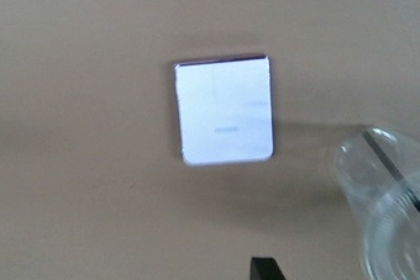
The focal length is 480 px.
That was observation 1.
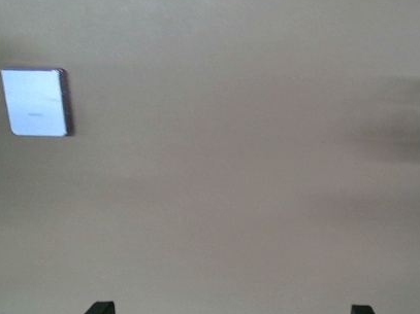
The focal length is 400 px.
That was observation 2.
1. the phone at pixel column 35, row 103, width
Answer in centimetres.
roughly 8 centimeters
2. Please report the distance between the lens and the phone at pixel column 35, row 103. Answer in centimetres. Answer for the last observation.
Roughly 50 centimeters.
